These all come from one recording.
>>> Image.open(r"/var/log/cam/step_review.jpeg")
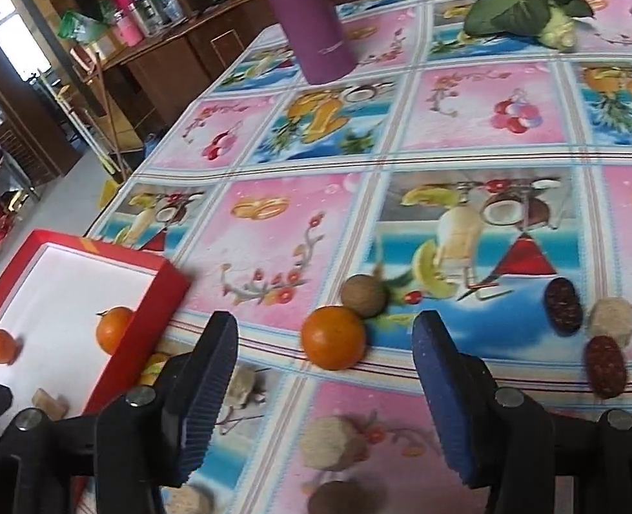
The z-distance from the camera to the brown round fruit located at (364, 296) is 0.198 m.
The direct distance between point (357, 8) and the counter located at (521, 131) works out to 0.362 m.
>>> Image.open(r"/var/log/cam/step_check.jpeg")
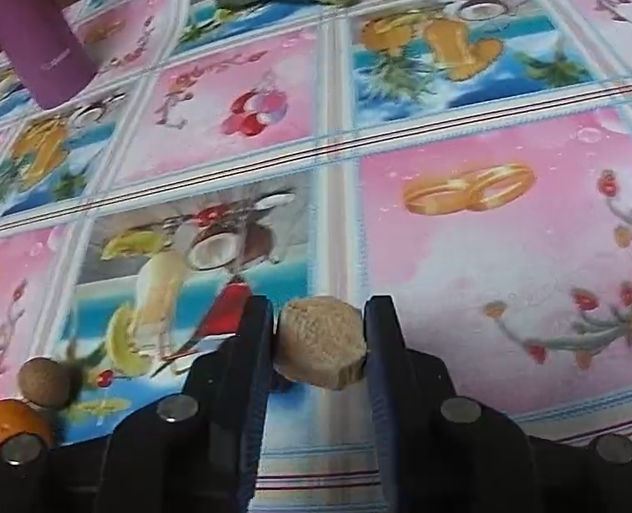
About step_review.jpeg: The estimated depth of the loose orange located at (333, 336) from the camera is 0.183 m.
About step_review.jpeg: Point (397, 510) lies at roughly 0.142 m from the camera.
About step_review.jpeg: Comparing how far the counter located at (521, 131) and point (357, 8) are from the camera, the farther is point (357, 8).
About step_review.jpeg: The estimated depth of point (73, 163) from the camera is 3.294 m.
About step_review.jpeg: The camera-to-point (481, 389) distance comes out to 0.081 m.
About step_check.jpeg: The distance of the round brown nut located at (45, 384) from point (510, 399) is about 0.174 m.
